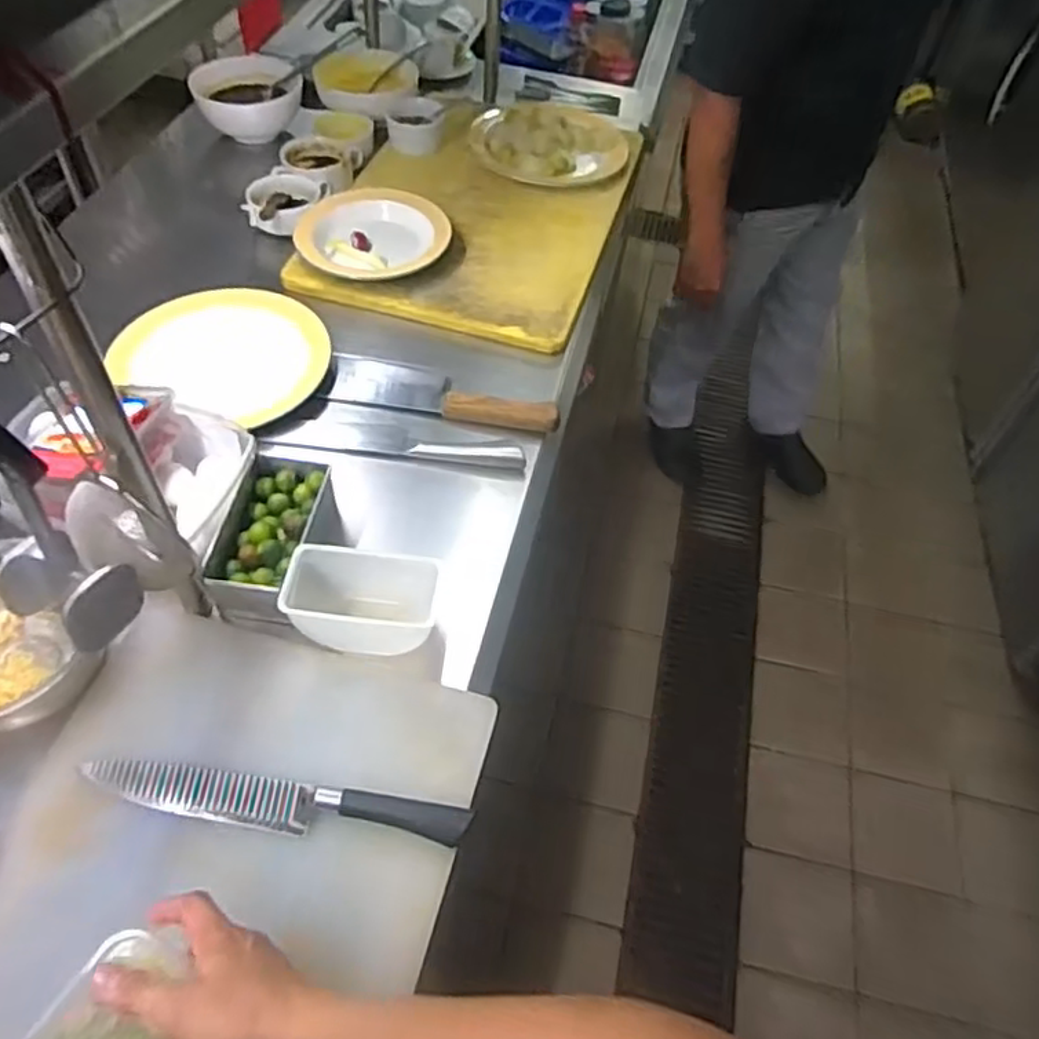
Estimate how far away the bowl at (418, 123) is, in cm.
125.8
